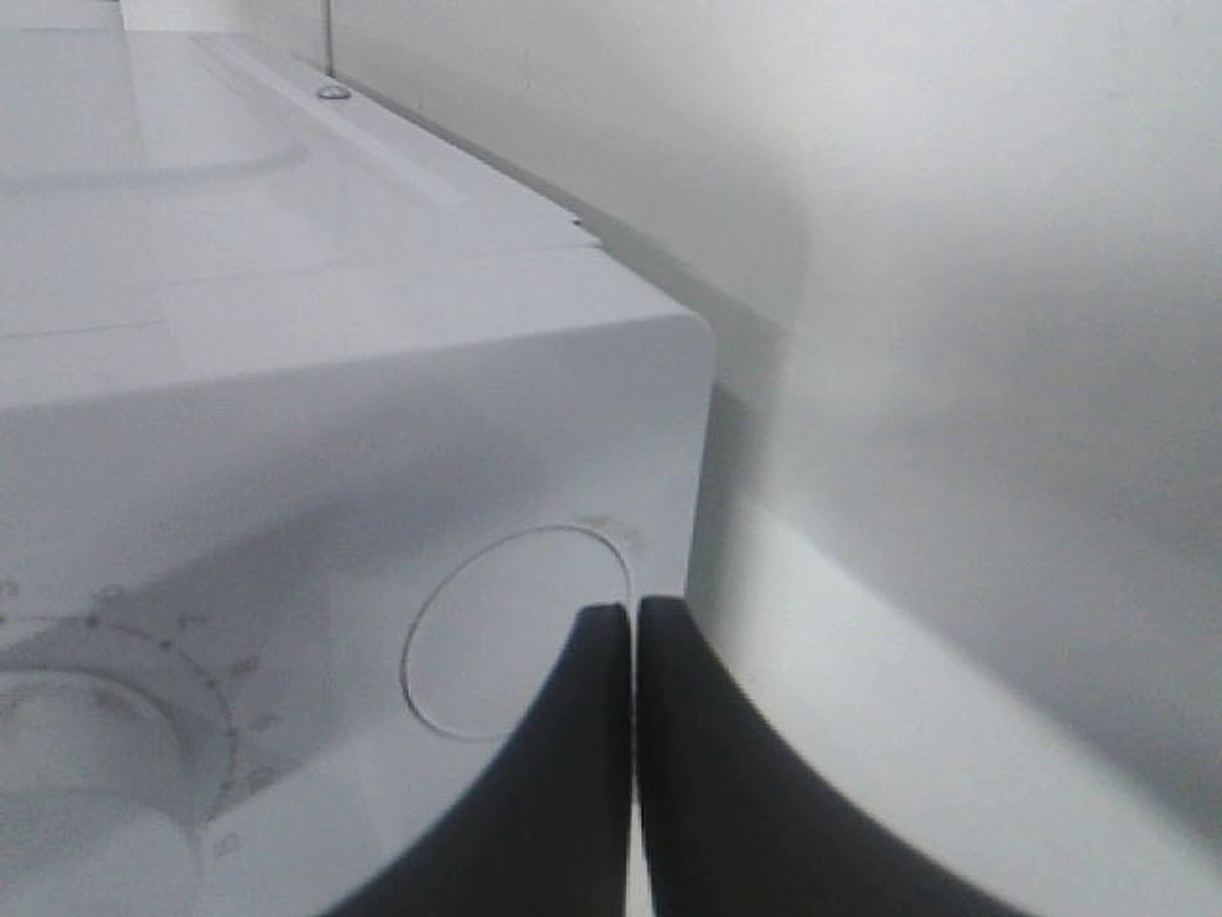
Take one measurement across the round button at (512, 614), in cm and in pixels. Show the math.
Actual size ≈ 3.4 cm
Edges: (421, 719), (585, 532)
Size in pixels = sqrt((585 - 421)^2 + (719 - 532)^2) = 249 px
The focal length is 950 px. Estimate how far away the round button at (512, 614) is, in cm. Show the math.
Distance from the camera = focal length * actual size / size in pixels = 950 * 3.4 / 249 = 13.0 cm
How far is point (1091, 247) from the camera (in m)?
0.102
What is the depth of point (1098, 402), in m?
0.104
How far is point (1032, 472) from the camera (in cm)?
11.2
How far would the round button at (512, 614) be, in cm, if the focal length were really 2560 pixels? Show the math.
Distance from the camera = focal length * actual size / size in pixels = 2560 * 3.4 / 249 = 35.0 cm
